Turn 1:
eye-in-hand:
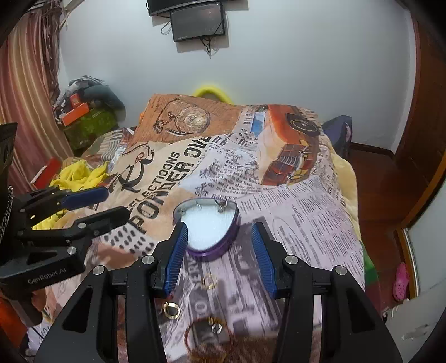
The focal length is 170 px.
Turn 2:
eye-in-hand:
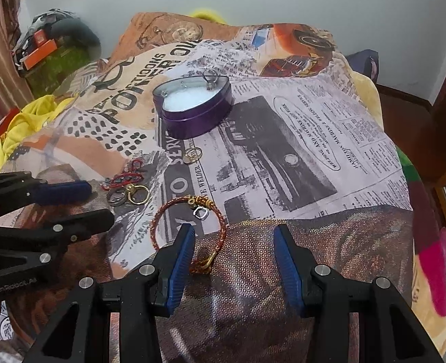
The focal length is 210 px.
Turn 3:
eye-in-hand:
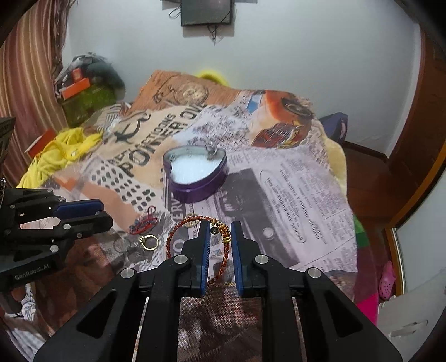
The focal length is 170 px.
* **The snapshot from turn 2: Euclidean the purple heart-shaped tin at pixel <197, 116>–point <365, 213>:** 18cm
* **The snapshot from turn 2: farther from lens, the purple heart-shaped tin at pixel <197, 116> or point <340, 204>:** the purple heart-shaped tin at pixel <197, 116>
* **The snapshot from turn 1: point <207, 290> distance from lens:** 19cm
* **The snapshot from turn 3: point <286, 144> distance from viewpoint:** 36cm
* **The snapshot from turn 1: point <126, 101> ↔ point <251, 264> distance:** 175cm
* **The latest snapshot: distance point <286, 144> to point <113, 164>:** 36cm
